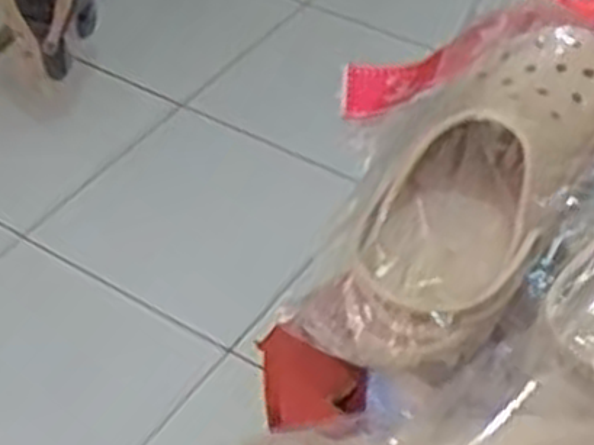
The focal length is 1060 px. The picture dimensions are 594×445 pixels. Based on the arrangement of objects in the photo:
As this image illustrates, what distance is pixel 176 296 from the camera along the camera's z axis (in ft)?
6.560

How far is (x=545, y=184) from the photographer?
0.547 meters

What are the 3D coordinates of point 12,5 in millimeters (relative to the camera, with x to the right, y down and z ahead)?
(-439, -336, 1613)

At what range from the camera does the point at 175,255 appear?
196.2 centimetres

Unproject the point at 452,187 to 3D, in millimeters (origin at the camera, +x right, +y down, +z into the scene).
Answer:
(80, -18, 555)

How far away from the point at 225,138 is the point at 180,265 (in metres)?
0.255

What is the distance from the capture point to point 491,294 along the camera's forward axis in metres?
0.539

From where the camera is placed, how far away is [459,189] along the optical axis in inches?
21.78

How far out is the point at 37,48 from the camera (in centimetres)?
168.1

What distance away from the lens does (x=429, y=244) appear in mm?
552

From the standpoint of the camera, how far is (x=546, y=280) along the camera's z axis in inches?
20.99

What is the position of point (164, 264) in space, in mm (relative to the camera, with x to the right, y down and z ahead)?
(-244, 77, 1958)

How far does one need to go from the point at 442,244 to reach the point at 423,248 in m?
0.010

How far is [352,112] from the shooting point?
79.2cm

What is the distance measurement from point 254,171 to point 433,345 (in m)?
1.449
